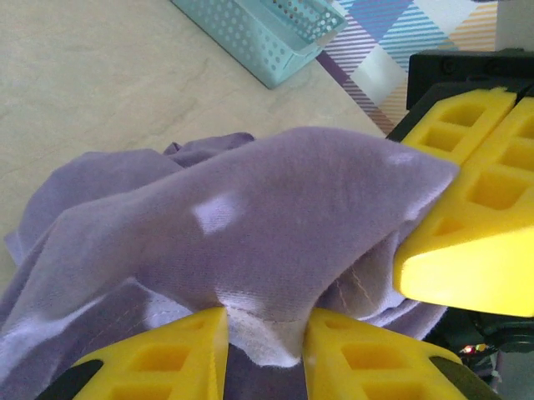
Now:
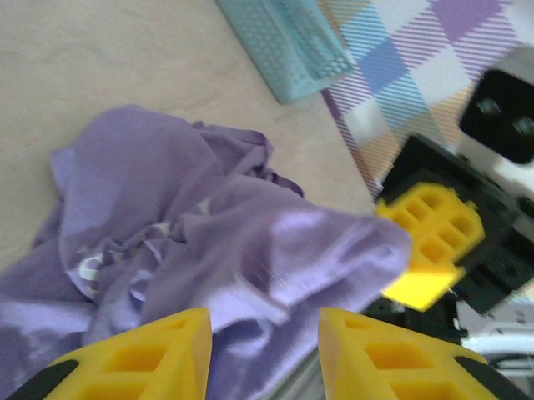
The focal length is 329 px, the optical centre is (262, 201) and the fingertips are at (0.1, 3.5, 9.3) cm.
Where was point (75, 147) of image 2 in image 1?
[20, 228]
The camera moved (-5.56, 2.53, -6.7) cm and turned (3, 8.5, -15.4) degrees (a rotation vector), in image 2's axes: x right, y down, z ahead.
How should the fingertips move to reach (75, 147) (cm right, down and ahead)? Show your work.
Match in image 1: (20, 228)
Lens distortion: small
Corrected for the turn = (20, 228) rotated by (-3, -8.5, 15.4) degrees = (-65, 169)
Disparity in x = -65 - 75 = -140 px
Pixels from centre = -65 - 262 = -327 px
Depth = (focal length * move right - pixels from centre * move ahead) / disparity = (329 * (-5.56) - (-327) * (-6.7)) / (-140) = (-1829.24 - 2190.9) / (-140) = -4020.14 / (-140) = 28.7 cm
Right of the camera ≈ -16.5 cm
Down from the camera ≈ -4.7 cm
From the fingertips = (right, down, depth) - fingertips = (-16.5, -4.7, 28.7) - (0.1, 3.5, 9.3) = (-16.6, -8.2, 19.4) cm
Is that point where the fingertips would close? no
